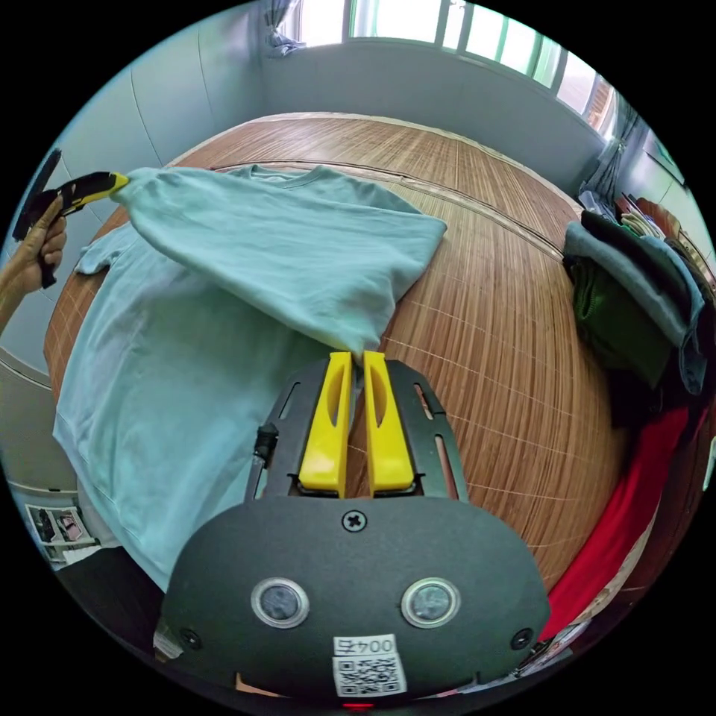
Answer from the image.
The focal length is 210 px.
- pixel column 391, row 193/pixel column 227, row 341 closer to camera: Pixel column 227, row 341
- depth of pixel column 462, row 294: 9.1 in
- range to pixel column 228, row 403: 7.0 in
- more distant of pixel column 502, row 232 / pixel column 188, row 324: Pixel column 502, row 232
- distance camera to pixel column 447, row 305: 8.9 in
